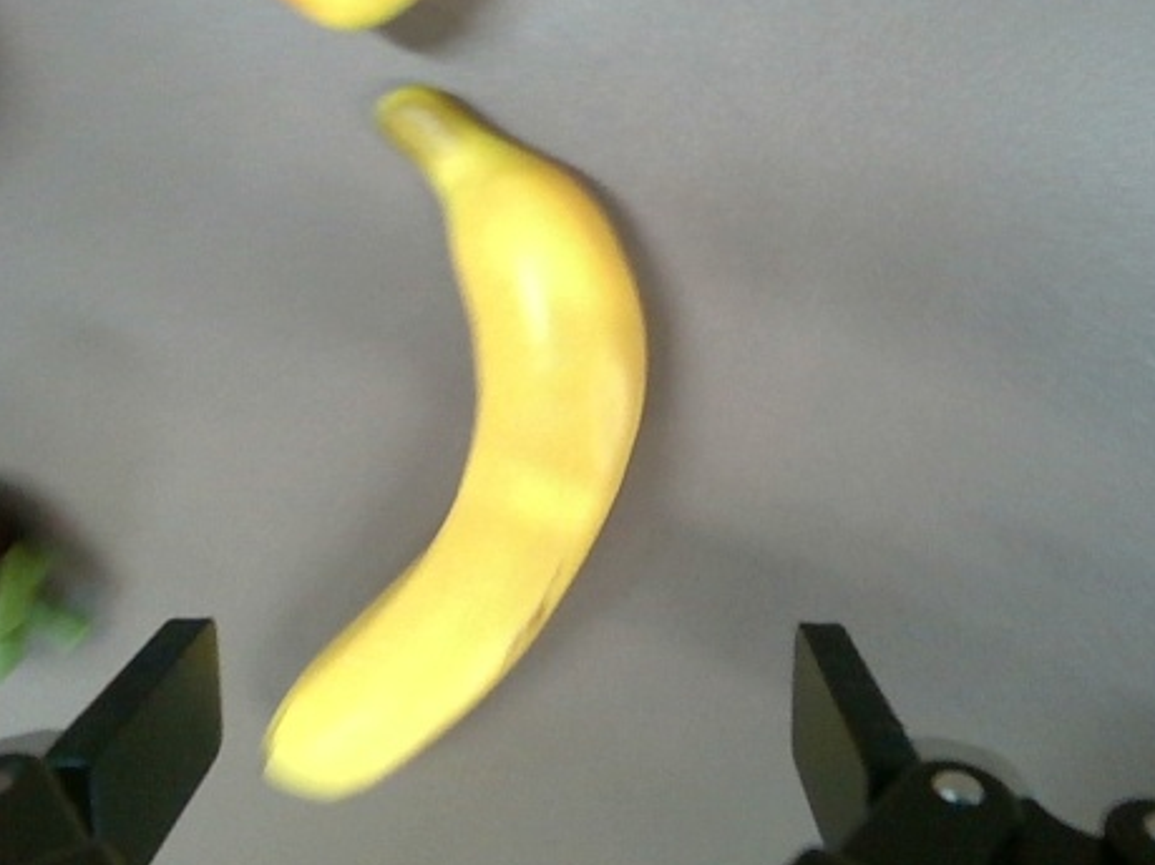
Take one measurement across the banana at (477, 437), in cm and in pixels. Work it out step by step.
Real size ≈ 15.3 cm
Opposite edges: (422, 750), (528, 149)
Size in pixels = √((528 − 422)² + (750 − 149)²) = 610 px
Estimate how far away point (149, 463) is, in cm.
28.1
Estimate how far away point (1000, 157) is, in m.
0.219
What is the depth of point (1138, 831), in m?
0.097
